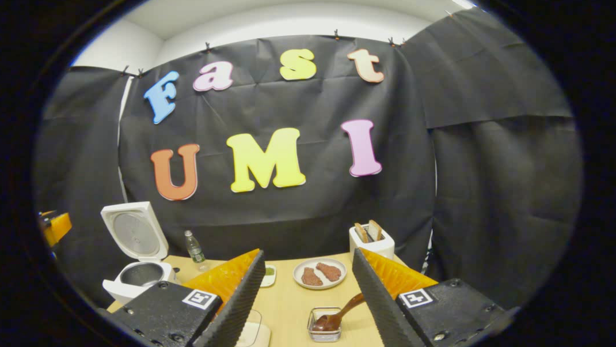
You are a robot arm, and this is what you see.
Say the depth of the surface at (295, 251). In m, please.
0.854
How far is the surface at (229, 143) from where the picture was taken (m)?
0.829
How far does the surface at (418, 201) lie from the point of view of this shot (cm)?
91.0
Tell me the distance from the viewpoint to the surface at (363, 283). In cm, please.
10.4
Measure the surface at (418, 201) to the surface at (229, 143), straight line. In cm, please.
106.2
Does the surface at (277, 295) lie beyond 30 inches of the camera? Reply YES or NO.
NO.
